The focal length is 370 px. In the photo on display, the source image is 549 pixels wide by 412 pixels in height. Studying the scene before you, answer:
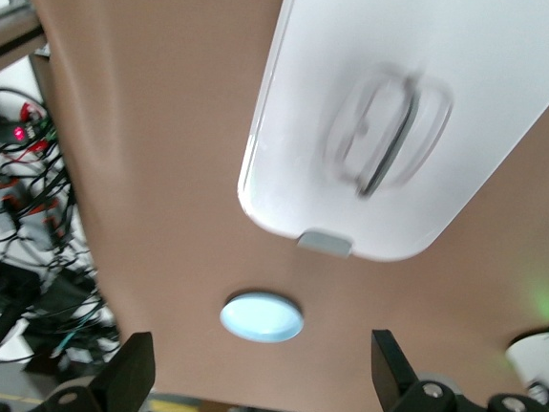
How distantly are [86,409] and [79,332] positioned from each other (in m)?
1.022

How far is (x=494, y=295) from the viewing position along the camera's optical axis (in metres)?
0.699

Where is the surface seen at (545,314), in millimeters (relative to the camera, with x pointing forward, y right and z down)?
(716, 543, 216)

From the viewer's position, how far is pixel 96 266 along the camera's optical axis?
801 millimetres

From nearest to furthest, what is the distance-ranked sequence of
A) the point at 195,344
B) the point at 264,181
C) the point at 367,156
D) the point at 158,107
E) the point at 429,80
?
the point at 429,80
the point at 367,156
the point at 264,181
the point at 158,107
the point at 195,344

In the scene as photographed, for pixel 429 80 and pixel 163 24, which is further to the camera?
pixel 163 24

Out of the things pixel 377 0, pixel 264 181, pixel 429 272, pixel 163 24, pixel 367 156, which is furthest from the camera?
pixel 429 272

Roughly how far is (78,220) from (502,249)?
0.777 metres

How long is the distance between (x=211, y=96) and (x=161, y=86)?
0.068 meters

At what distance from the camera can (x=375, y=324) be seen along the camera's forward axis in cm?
81.2

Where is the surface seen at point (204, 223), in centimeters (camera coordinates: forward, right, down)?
(66.8, -12.4, 3.1)

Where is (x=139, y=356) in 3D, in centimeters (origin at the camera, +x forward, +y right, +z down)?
(13.7, -4.9, 5.5)

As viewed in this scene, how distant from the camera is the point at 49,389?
1.042m

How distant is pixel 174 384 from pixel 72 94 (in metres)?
0.995

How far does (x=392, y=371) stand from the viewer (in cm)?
11.5

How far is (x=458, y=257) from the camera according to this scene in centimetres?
64.2

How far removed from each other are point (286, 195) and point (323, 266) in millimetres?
339

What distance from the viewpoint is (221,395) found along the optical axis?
1208mm

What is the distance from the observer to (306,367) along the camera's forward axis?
993 mm

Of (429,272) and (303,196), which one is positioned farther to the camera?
(429,272)

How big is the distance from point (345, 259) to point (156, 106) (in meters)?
0.414

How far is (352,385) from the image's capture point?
103.3 centimetres

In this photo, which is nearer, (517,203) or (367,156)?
(367,156)
